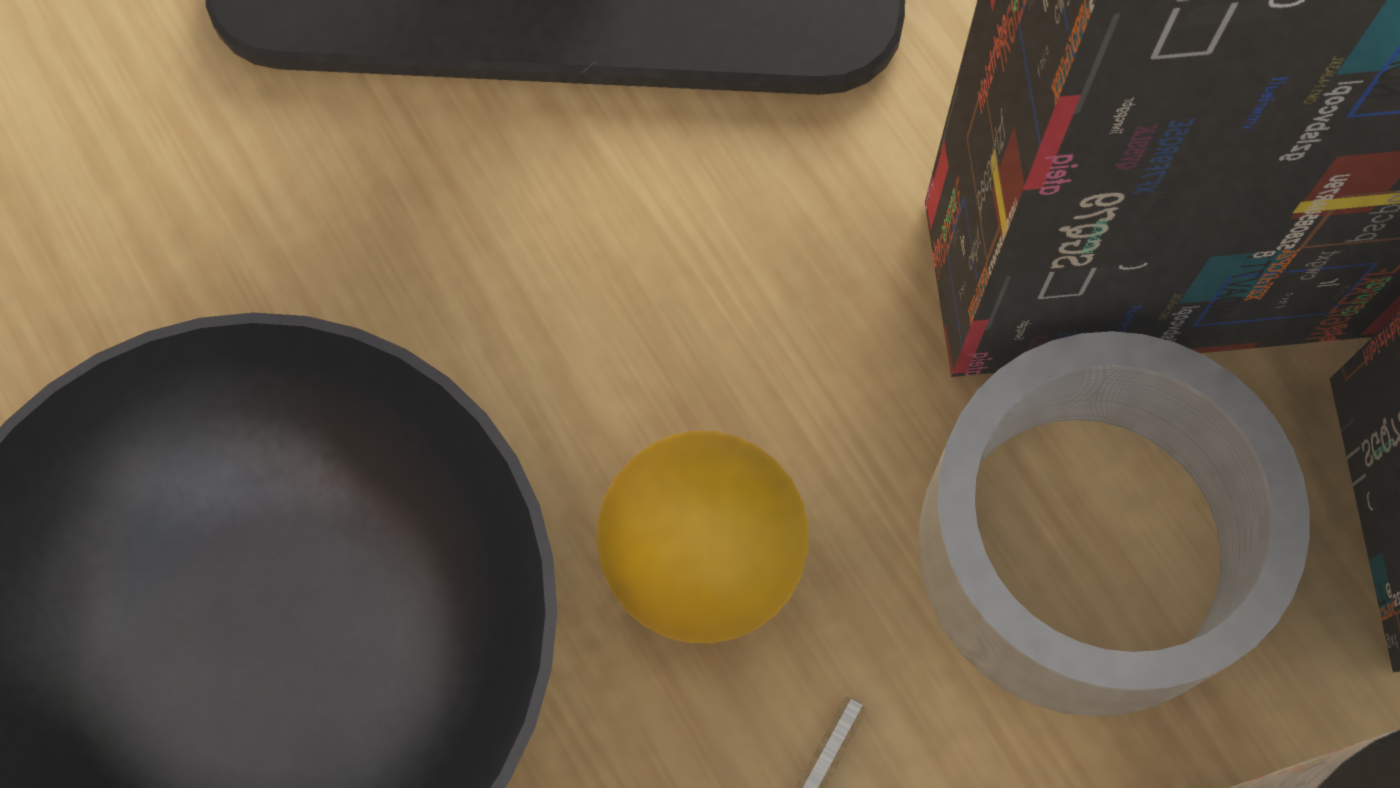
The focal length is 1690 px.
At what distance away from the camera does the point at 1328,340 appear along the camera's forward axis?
1.633ft

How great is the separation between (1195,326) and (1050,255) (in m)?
0.082

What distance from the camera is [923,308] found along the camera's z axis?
0.504 meters

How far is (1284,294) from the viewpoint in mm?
457

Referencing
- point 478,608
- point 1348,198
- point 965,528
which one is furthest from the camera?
point 478,608

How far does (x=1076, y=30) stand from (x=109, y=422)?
0.284 meters

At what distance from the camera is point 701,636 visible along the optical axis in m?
0.441

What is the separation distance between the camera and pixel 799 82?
0.520m

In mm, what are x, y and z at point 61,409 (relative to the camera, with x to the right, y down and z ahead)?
(-170, 4, 452)

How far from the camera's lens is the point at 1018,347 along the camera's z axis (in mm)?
477

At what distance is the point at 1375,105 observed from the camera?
35.3cm

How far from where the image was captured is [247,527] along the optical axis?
1.579 ft

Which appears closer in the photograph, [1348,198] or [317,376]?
[1348,198]

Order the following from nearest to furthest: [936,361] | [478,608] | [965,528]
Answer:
[965,528]
[478,608]
[936,361]

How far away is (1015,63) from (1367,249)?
12.2 centimetres

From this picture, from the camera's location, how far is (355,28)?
526mm

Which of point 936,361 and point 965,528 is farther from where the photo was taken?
point 936,361

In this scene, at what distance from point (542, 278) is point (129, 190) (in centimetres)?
13.1

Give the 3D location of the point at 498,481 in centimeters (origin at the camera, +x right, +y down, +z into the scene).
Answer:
(-5.3, 2.3, 44.9)

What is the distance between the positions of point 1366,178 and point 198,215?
33.2 centimetres

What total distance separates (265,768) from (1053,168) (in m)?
0.263

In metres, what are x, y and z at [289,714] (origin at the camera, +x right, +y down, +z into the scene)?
(-0.113, 0.088, 0.465)
